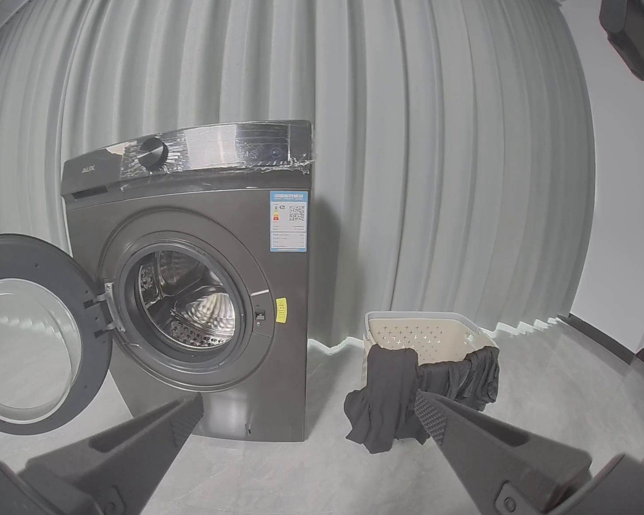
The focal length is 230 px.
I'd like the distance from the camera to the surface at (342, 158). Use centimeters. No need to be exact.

89 centimeters.

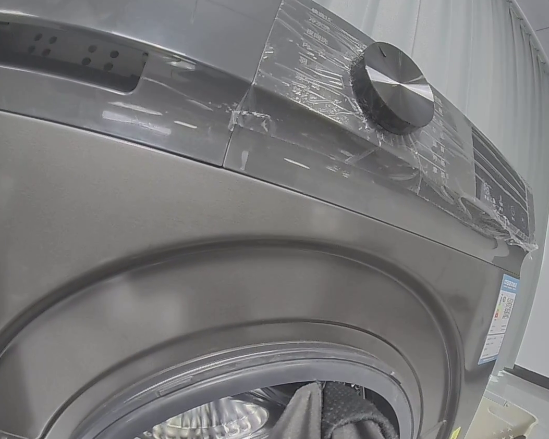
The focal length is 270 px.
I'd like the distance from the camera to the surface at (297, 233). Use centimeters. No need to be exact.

14 centimeters.

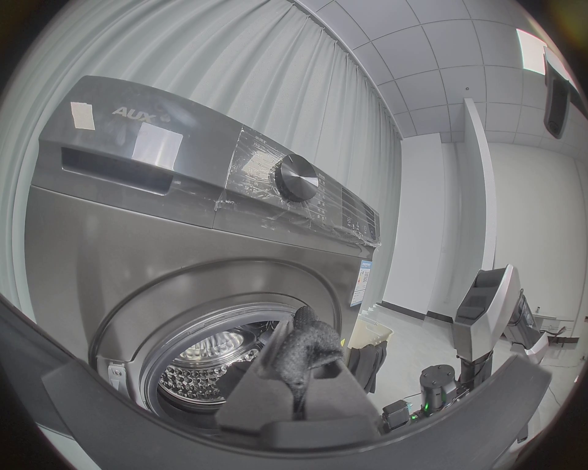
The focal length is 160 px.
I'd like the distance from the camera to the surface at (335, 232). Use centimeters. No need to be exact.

26 centimeters.

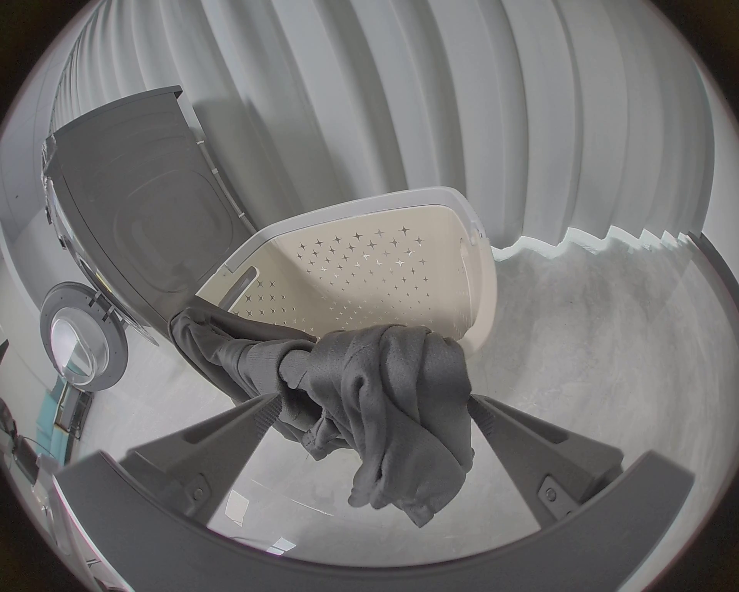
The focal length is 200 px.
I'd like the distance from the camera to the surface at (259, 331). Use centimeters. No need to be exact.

26 centimeters.

